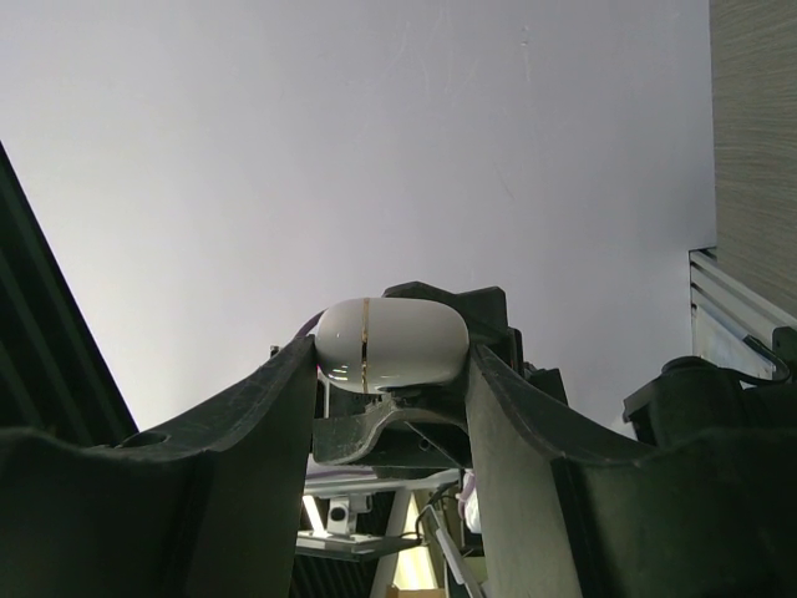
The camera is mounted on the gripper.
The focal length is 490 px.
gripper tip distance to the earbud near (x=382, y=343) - 0.6 in.
